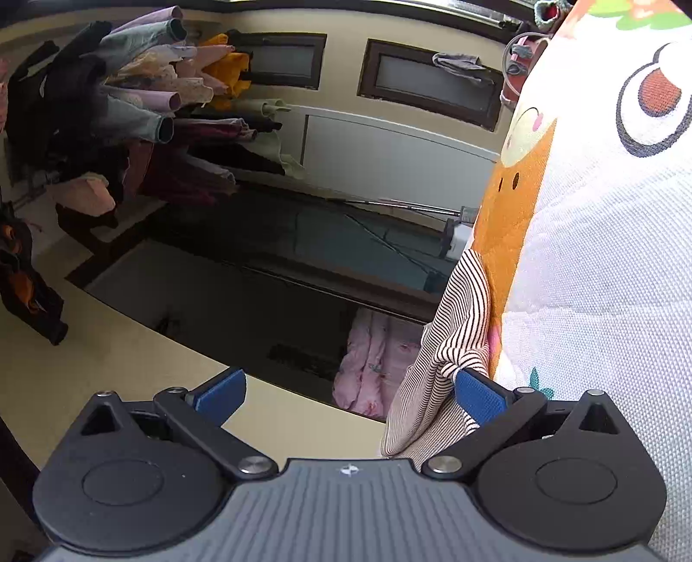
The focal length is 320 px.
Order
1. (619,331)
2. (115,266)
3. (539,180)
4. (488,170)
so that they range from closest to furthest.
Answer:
1. (619,331)
2. (539,180)
3. (115,266)
4. (488,170)

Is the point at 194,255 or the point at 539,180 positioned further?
the point at 194,255

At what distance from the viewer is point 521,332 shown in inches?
7.03

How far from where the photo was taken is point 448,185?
2.074 m

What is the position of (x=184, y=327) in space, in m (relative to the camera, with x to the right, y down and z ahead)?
(-1.025, 0.214, 1.817)

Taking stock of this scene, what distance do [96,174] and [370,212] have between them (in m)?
1.845

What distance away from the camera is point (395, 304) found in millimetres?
1678

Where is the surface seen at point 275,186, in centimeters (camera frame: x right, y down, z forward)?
(-60.0, -86.2, 246.6)

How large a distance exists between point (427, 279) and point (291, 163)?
3.994 ft

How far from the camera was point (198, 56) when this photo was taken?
1.390 metres

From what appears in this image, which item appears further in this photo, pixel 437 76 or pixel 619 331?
pixel 437 76

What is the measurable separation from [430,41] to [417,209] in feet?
3.866

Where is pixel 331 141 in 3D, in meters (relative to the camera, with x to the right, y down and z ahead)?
(-0.130, -1.086, 2.137)

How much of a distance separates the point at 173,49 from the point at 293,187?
1529mm

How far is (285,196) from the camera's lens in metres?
2.458

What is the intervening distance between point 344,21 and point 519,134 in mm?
2144

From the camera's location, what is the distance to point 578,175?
0.422 feet

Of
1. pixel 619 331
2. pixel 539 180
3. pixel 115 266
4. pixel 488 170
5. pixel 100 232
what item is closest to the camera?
pixel 619 331

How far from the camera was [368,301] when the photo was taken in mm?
1691

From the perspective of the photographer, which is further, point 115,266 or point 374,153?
point 374,153

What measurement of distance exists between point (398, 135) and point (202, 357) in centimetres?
181.1

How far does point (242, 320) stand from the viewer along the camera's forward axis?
2007mm

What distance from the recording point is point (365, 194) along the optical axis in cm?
230.0
